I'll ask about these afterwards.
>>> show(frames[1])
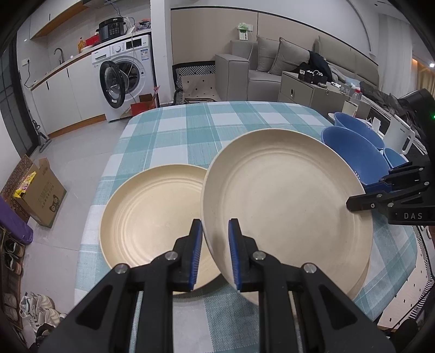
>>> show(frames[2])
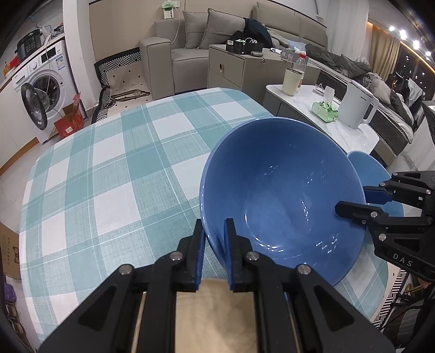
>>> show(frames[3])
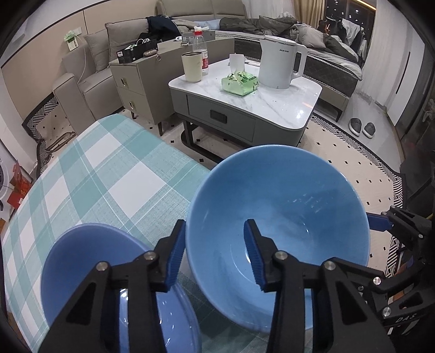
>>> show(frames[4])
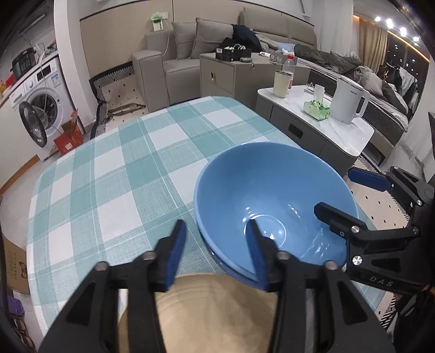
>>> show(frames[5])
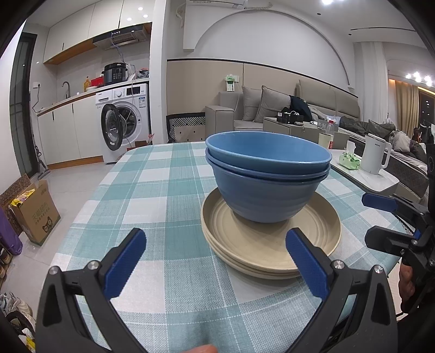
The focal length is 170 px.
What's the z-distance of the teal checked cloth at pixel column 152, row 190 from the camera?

Roughly 33.6 centimeters

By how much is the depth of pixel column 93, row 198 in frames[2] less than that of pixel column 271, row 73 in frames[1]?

129.0 centimeters

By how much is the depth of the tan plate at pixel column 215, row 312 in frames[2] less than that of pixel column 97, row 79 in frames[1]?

98.2 centimeters

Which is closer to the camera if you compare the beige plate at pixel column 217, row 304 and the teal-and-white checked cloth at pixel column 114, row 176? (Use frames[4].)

The beige plate

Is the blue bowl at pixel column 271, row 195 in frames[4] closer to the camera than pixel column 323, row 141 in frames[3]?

Yep

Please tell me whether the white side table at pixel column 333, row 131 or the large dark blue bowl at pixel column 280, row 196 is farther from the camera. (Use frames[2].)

The white side table

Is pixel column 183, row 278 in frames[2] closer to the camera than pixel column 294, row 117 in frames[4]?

Yep

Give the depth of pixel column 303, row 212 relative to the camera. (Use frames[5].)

Roughly 24.2 centimeters

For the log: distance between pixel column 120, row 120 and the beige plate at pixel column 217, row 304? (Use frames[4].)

Roughly 156.8 centimeters

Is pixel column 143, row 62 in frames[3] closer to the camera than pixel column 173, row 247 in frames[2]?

Nope

